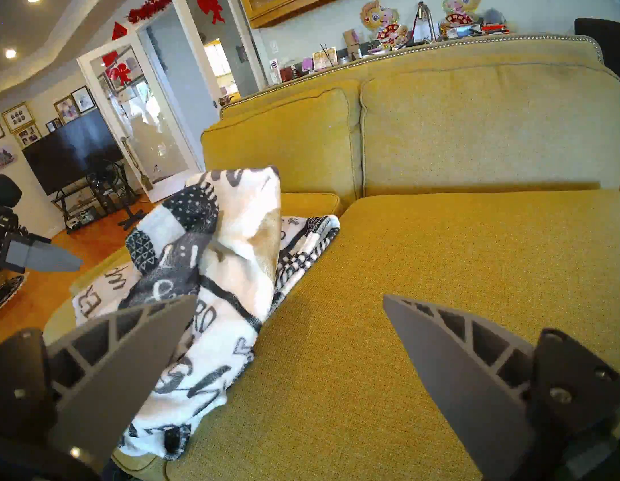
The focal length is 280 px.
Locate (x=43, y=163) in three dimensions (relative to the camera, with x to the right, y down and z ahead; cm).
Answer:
(-402.8, -112.4, 336.1)

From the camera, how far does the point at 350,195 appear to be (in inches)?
31.16

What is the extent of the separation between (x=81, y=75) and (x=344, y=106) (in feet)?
16.252

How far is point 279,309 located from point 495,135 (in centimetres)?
56.0

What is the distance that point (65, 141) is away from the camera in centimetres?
332.3

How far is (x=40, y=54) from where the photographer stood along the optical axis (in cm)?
265.8

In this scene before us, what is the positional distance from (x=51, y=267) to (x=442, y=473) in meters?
0.443

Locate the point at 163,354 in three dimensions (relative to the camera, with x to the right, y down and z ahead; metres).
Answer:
(-0.048, 0.039, 0.087)

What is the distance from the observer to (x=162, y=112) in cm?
313.6

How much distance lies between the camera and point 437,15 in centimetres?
162.9

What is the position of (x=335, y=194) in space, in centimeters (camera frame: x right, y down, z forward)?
(6.9, -12.1, 72.7)

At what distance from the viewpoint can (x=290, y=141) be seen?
0.806 metres

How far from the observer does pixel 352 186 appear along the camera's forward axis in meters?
0.786

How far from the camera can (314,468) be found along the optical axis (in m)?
0.235

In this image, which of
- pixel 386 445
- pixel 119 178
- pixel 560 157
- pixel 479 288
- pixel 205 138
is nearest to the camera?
pixel 386 445

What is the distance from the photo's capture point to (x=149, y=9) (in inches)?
90.23

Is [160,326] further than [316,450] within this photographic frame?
No

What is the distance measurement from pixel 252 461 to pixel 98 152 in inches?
183.65

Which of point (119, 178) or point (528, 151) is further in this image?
point (119, 178)

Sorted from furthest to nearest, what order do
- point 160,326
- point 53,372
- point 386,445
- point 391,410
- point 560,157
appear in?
point 560,157
point 391,410
point 386,445
point 160,326
point 53,372

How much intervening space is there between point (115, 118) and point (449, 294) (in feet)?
13.149

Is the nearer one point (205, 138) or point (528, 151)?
point (528, 151)

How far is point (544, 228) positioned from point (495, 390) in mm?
452
